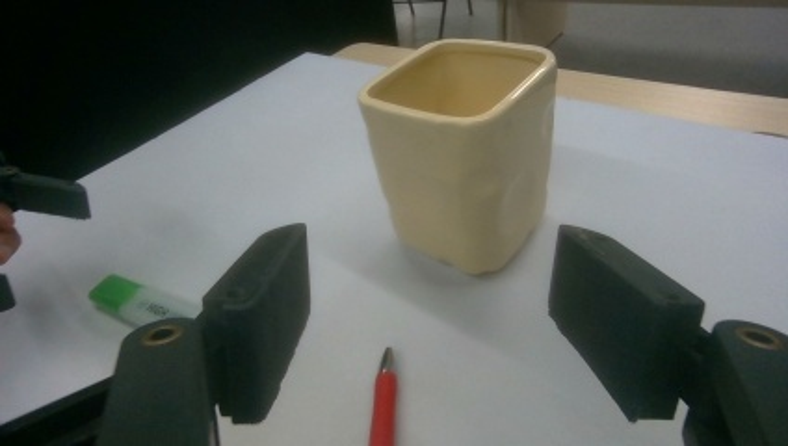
Question: From this photo, how wide is the beige square cup? Tell me briefly.
Answer: The beige square cup is approximately 3.9 in in width.

Question: Guess how far the pen is from the lens. Tell me briefly.
Answer: The range from the camera to the pen is 7.6 in.

Question: Length of the straight line joining the pen at <383, 406> and the highlighter at <132, 301>? Tell me briefly.
Answer: Straight-line distance, the pen at <383, 406> to the highlighter at <132, 301>: 7.6 in.

Question: How far off is the beige square cup from whoever took this picture? Tell me briefly.
Answer: The distance from the camera to the beige square cup is 10.3 in.

